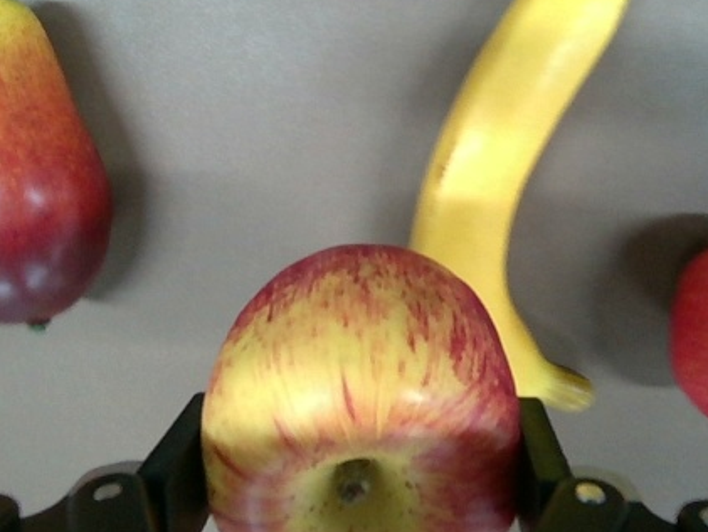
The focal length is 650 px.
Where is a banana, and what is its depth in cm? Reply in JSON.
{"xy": [549, 39], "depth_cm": 22.2}
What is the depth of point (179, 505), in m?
0.12
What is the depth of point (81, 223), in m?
0.24
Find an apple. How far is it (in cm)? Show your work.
Position in the image: (362, 426)
Endpoints: (202, 419), (518, 419)
Apparent size = 518 - 202 = 316 px
True size ≈ 6.3 cm
Depth = focal length × true size / apparent size = 650 × 6.3 / 316 = 13.0 cm
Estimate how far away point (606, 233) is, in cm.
27.7
